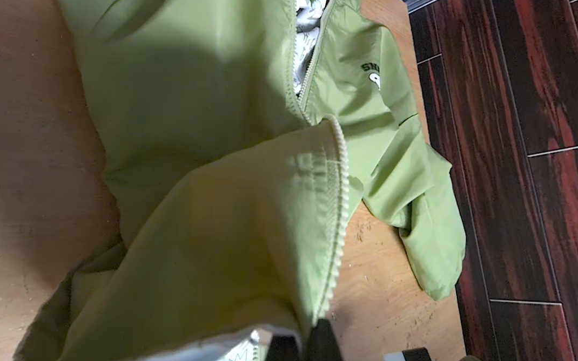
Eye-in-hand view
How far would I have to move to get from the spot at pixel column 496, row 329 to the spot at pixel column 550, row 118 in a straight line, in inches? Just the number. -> 14.1
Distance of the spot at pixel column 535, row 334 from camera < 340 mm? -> no
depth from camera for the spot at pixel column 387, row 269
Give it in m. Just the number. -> 0.510
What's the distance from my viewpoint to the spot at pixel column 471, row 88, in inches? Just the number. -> 26.8
